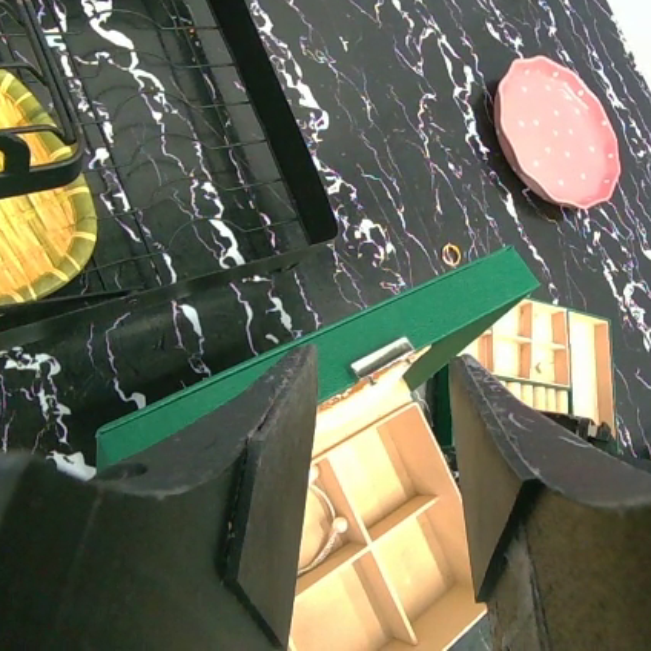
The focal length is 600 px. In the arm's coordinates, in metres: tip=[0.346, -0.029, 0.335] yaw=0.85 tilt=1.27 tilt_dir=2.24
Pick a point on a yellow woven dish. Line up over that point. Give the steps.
Yellow woven dish: pixel (11, 251)
Where the gripper would land: (153, 455)
Offset right in the image ~ -0.107 m
Offset up in the image ~ 0.112 m
Image right, in the arm's axes = (cos(yaw), sin(yaw)) = (cos(0.85), sin(0.85)) = (0.660, 0.751)
Image up, in the arm's axes = (-sin(yaw), cos(yaw)) = (-0.751, 0.660)
Move = offset right * image right + offset up * image up = -0.107 * (0.660, 0.751) + 0.112 * (-0.751, 0.660) = (-0.155, -0.006) m
Goal = tip + move = (0.346, -0.029) + (-0.155, -0.006) = (0.191, -0.035) m
Distance to move = sqrt((-0.155)**2 + (-0.006)**2) = 0.155 m
Lined up already (within 0.02 m)? 0.155 >= 0.02, so no
